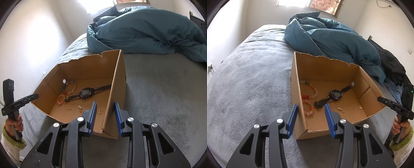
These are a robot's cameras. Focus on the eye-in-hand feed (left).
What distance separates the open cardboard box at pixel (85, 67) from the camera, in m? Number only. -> 0.301
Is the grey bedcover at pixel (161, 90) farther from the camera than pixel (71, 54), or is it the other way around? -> pixel (71, 54)
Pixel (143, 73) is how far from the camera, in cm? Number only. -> 29.9
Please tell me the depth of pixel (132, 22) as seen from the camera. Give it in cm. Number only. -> 30.0
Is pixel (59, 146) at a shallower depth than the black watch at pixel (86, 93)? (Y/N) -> Y
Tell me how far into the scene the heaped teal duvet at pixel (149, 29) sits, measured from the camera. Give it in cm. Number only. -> 29.8
